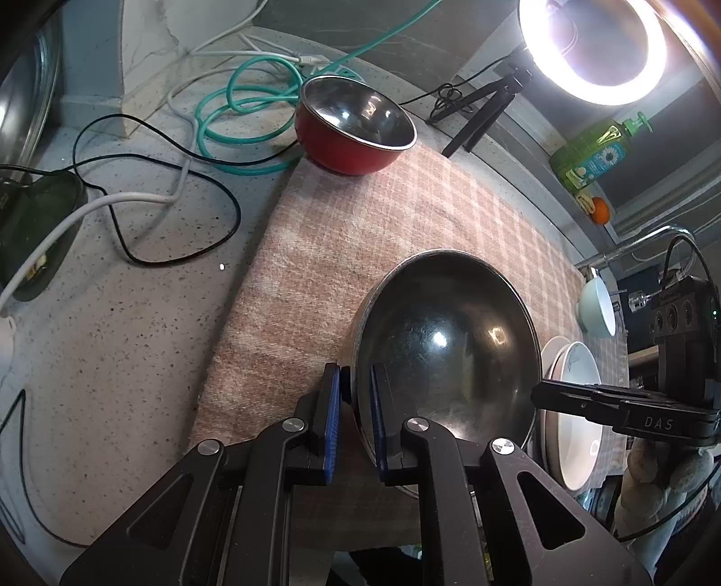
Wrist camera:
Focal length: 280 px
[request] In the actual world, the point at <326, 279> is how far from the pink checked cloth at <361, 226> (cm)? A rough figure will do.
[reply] About 6cm
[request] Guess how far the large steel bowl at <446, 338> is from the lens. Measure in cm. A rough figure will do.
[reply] About 18cm
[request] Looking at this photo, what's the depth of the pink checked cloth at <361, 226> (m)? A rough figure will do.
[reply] About 0.22m
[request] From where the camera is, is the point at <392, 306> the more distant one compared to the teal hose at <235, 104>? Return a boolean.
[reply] False
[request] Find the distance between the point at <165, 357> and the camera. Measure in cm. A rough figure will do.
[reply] About 16cm
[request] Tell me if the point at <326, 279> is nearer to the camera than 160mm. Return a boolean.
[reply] False
